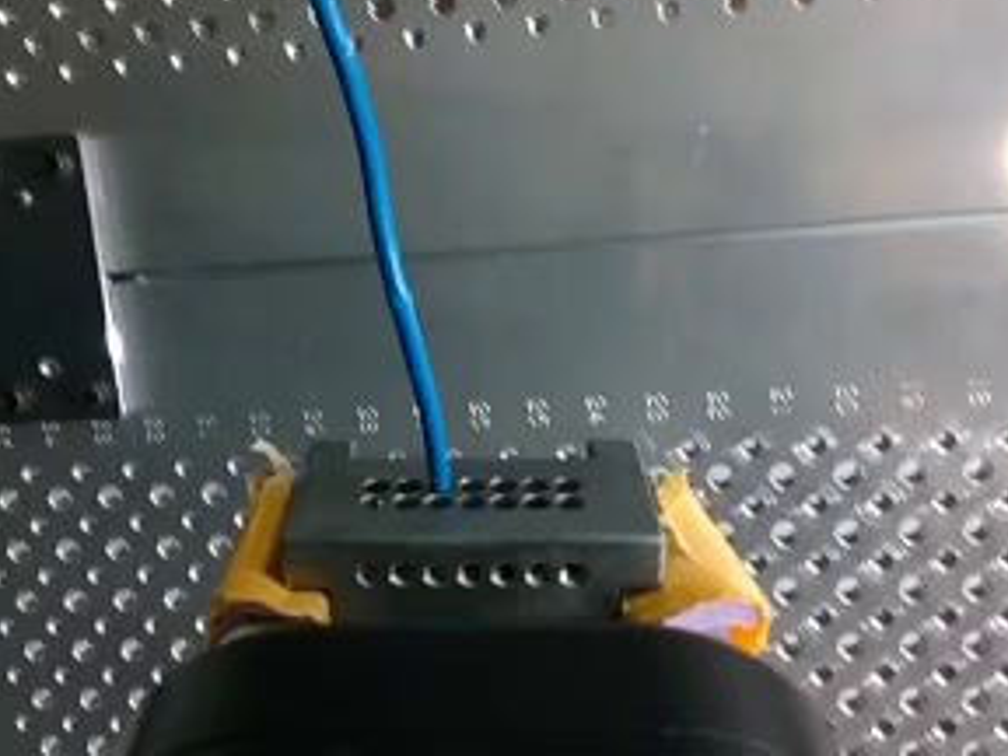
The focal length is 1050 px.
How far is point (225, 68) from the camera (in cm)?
35.2
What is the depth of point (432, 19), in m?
0.34
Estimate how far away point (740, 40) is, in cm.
32.6
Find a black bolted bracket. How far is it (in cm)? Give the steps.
Pixel: (19, 187)
Edges: (7, 141), (57, 416)
Apparent size = √((57 − 7)² + (416 − 141)²) = 280 px
Actual size ≈ 9.8 cm
Depth = focal length × actual size ÷ apparent size = 1050 × 9.8 ÷ 280 = 36.8 cm
